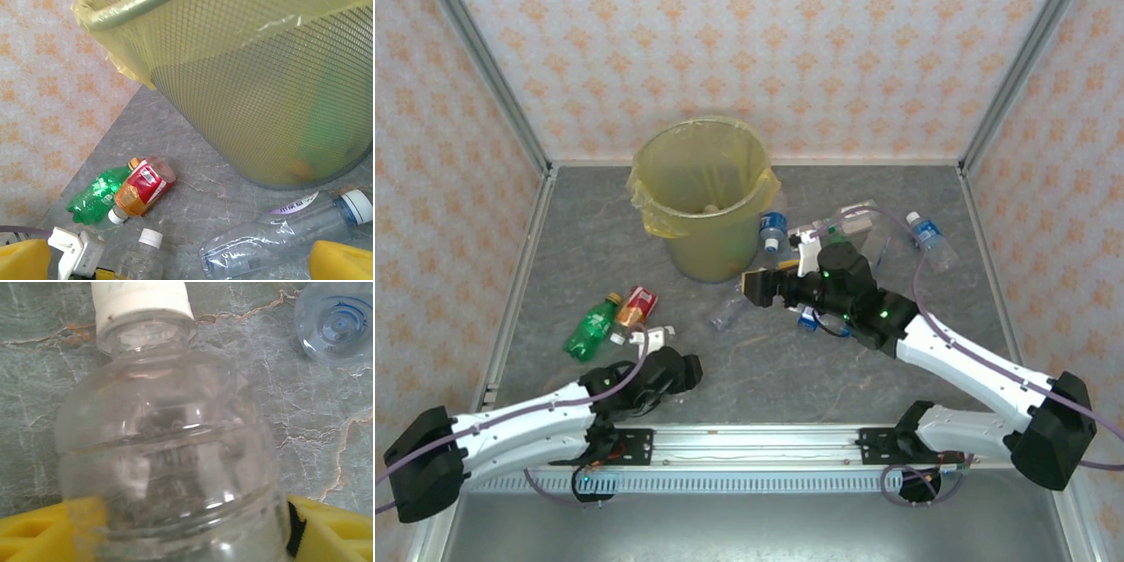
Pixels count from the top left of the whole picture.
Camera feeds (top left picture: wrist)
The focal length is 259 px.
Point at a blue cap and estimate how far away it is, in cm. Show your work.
Location: (360, 207)
Endpoints: (351, 211), (369, 200)
Span in pixels = √((369 - 351)² + (211 - 200)²) = 21 px
Actual span ≈ 1.9 cm
Depth = focal length · actual span / span in pixels = 259 · 1.9 / 21 = 23.4 cm
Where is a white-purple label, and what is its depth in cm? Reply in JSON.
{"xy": [292, 207], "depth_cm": 26.7}
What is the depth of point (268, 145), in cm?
25.4
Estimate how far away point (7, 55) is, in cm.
54.6
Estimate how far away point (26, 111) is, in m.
0.598
